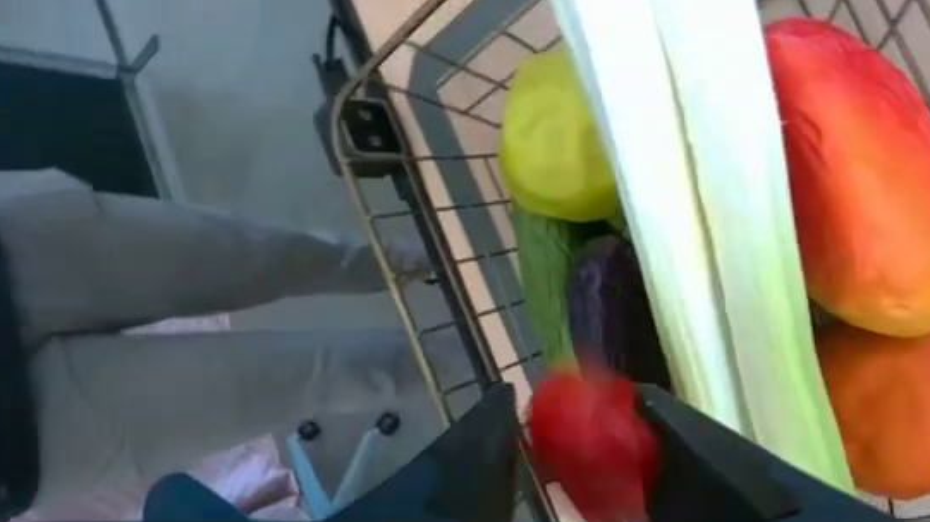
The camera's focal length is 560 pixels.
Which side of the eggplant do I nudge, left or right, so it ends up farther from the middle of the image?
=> left
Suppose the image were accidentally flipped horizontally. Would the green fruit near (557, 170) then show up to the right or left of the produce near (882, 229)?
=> right
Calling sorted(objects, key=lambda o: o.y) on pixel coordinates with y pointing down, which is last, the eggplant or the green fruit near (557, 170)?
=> the eggplant
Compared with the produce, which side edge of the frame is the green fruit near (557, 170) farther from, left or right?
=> right
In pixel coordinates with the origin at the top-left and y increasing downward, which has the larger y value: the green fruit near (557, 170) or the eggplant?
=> the eggplant
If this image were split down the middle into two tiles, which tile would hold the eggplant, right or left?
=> right
